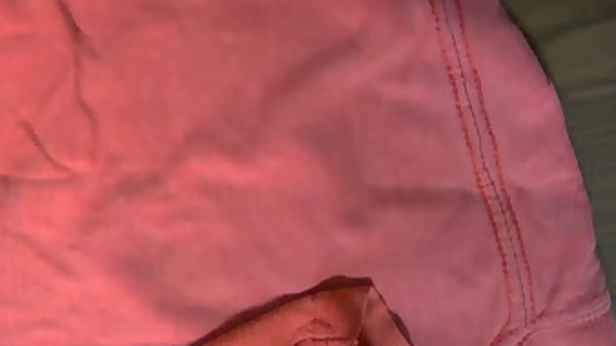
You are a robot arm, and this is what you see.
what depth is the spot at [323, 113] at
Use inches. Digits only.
8.1
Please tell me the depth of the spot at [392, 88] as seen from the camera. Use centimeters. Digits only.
20.6
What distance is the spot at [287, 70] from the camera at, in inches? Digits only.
7.9
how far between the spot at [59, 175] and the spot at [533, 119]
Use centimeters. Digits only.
16.3
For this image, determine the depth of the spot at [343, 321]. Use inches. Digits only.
8.7
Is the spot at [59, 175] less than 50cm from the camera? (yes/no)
yes
